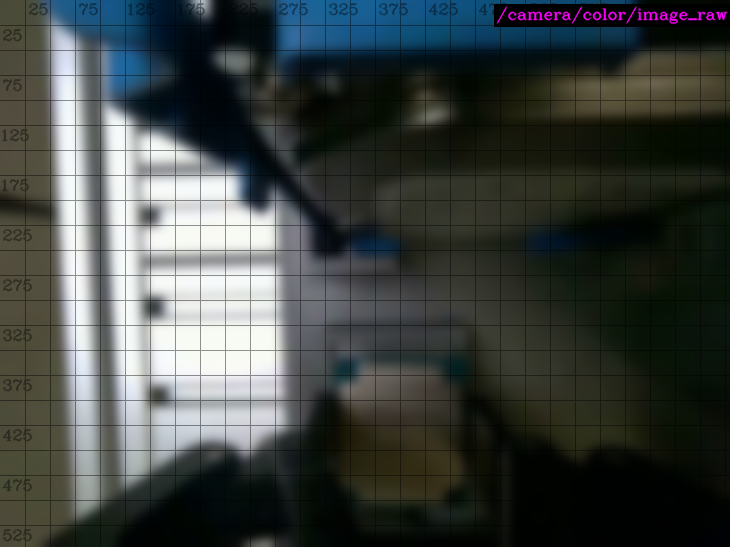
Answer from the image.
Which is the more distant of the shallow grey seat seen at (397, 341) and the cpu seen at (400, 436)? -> shallow grey seat
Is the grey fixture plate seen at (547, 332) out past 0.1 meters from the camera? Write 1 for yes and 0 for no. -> 1
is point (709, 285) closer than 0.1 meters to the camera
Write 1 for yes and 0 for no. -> 0
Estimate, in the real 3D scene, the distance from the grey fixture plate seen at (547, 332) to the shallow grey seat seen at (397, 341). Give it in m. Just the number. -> 0.063
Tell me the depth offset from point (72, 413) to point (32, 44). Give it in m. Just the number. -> 0.803
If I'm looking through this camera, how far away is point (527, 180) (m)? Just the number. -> 0.069
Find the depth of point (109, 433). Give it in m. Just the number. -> 0.194
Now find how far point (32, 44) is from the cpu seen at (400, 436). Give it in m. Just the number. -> 1.277
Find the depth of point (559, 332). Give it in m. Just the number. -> 0.183
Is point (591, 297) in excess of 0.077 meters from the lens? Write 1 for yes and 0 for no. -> 1
